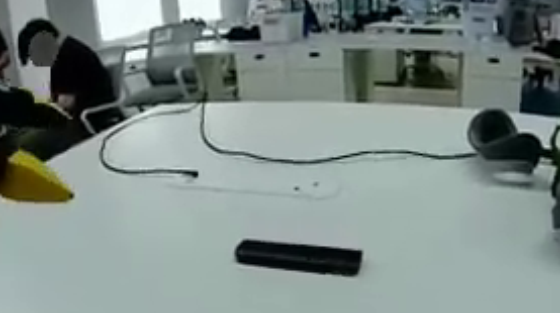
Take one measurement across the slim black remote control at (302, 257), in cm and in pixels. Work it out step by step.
True span ≈ 15.0 cm
Edges: (235, 252), (360, 263)
Span in the image = √((360 - 235)² + (263 - 252)²) = 125 px
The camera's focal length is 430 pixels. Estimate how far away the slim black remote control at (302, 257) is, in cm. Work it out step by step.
Distance = focal length × true span / span in the image = 430 × 15.0 / 125 = 51.6 cm
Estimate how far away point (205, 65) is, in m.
2.82
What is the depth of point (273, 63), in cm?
261.6
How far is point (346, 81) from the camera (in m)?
2.58
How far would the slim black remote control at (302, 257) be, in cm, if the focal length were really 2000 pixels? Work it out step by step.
Distance = focal length × true span / span in the image = 2000 × 15.0 / 125 = 240.0 cm
